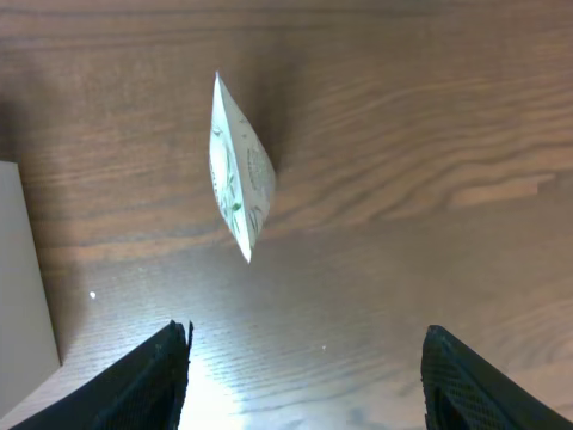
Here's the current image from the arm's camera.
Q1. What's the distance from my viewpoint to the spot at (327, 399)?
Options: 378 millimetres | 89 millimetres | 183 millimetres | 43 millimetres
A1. 378 millimetres

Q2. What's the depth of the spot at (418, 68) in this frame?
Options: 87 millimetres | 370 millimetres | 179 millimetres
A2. 370 millimetres

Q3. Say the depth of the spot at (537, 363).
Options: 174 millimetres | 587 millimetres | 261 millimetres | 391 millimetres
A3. 391 millimetres

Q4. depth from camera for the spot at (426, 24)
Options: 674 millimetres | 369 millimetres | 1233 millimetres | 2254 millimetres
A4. 369 millimetres

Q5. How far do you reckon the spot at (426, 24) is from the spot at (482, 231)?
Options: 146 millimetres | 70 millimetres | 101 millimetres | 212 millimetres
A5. 212 millimetres

